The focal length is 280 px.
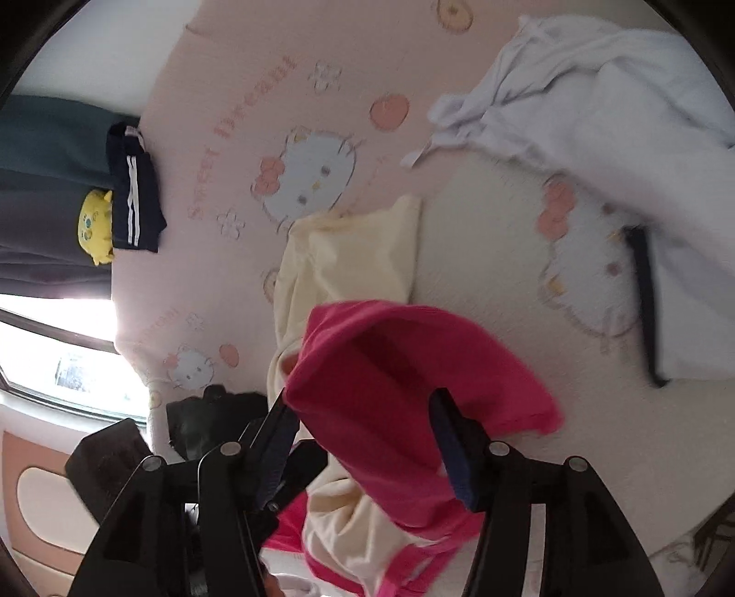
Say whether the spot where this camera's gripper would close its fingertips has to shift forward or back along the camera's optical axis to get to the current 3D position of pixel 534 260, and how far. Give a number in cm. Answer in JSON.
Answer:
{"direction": "forward", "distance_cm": 4.9}

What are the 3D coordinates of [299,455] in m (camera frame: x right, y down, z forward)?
(-0.031, 0.066, 0.118)

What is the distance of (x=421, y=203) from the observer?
0.28 meters

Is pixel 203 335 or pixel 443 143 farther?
pixel 203 335

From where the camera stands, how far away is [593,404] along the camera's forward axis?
0.13 m

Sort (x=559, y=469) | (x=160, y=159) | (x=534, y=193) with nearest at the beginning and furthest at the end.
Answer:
(x=559, y=469), (x=534, y=193), (x=160, y=159)

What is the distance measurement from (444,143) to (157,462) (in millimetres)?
347

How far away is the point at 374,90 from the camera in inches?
13.24

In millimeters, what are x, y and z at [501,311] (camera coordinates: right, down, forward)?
(101, -3, 194)

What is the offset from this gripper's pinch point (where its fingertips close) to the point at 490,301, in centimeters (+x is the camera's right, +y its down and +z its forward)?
(9.5, -4.7, 7.4)

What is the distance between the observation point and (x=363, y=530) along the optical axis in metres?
0.19

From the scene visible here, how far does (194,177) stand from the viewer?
0.40m

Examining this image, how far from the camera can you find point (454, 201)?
0.821 feet

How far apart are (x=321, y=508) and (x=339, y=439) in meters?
0.20

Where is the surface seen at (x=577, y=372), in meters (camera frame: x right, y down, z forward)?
(0.133, 0.037, 0.140)

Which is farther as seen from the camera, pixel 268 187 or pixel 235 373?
pixel 235 373

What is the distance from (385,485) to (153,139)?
595 millimetres

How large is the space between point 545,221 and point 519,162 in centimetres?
6.6

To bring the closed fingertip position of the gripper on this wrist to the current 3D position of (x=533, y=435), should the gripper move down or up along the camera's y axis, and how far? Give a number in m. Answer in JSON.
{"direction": "down", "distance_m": 0.044}

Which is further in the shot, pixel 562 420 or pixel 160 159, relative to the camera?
pixel 160 159

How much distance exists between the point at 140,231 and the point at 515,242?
62.5 centimetres

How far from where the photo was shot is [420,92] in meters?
0.32

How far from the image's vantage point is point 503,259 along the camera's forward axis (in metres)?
0.20

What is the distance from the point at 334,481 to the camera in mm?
243

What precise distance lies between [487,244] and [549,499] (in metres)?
0.20

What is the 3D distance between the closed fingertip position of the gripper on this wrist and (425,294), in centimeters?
15.0

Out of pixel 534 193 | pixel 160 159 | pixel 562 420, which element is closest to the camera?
pixel 562 420
